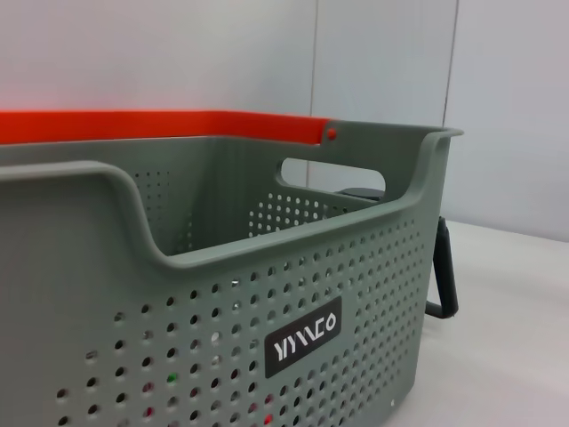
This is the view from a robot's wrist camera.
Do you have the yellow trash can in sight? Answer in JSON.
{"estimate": false}

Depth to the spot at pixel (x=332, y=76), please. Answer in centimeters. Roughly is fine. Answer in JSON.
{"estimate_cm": 67}

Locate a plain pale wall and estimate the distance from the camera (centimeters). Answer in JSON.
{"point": [177, 54], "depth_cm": 49}

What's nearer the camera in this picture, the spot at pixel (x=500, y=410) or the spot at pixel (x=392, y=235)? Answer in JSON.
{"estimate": "spot at pixel (x=392, y=235)"}

